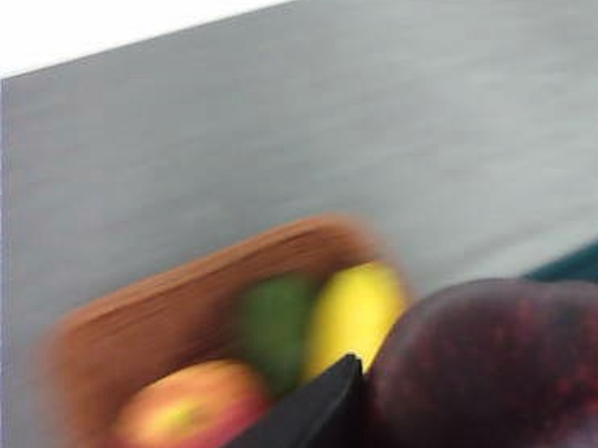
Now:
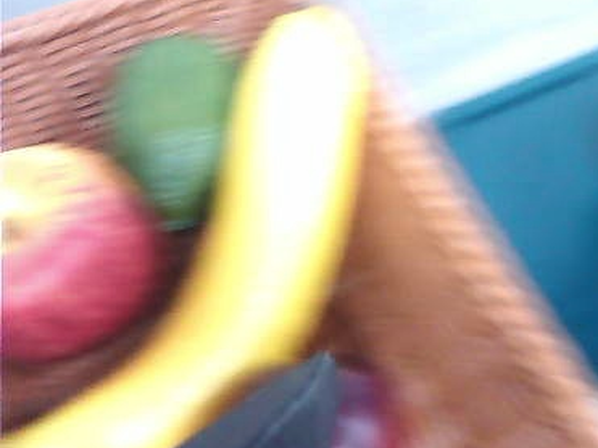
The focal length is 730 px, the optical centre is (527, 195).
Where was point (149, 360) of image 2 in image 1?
out of view
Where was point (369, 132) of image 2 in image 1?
hidden
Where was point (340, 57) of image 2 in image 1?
[378, 299]
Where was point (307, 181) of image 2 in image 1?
hidden
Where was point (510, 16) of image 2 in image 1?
[501, 230]
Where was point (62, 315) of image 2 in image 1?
out of view
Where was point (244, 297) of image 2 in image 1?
out of view
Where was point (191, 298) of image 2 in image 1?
out of view
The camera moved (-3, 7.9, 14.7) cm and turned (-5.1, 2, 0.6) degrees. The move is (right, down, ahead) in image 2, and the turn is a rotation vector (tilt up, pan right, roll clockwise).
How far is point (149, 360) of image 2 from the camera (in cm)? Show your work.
Match in image 1: out of view, so can't triangulate
Estimated depth ≈ 24.3 cm
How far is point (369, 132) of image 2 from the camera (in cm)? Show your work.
Match in image 1: hidden, so can't triangulate
Estimated depth ≈ 29.4 cm
